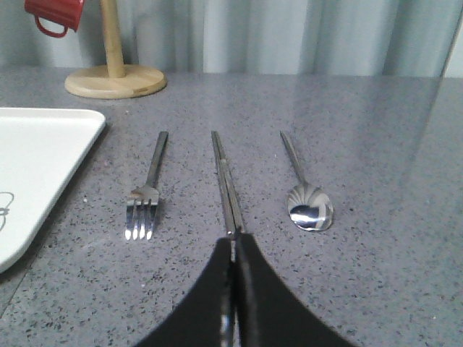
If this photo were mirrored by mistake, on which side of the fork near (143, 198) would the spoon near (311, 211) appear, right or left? Left.
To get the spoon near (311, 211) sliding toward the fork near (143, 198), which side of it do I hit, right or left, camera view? Right.
